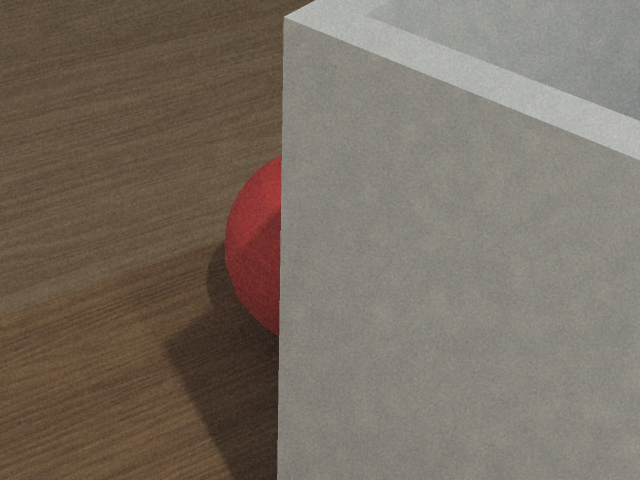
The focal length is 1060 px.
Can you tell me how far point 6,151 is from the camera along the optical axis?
2083mm

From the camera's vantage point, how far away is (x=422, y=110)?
0.188 m

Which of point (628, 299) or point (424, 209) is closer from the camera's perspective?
point (628, 299)

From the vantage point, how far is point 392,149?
0.197m

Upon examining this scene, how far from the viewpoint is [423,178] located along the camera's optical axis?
196mm

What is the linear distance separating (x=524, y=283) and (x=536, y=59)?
0.338 feet

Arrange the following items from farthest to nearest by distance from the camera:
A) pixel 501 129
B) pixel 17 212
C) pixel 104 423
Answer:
pixel 17 212
pixel 104 423
pixel 501 129

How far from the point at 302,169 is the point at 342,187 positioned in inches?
0.41

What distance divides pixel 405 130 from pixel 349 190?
0.073 ft

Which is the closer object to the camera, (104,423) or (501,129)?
(501,129)

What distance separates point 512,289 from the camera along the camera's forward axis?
19.5 cm

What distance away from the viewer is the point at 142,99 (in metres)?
2.253

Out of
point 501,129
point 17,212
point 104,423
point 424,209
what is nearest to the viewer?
point 501,129

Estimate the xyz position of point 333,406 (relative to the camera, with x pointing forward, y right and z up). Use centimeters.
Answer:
(25.0, 0.3, -3.9)

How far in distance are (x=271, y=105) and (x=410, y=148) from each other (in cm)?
207.9

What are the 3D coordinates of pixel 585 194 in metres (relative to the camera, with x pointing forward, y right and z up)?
(0.175, 0.044, 0.008)

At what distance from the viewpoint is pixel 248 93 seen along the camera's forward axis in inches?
90.06

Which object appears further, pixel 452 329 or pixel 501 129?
pixel 452 329

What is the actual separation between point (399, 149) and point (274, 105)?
2.077m

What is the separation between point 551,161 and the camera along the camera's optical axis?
0.576 ft

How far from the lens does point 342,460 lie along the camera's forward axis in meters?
0.259

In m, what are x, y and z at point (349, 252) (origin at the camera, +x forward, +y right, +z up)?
(0.220, 0.006, -0.003)

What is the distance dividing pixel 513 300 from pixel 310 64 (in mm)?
59
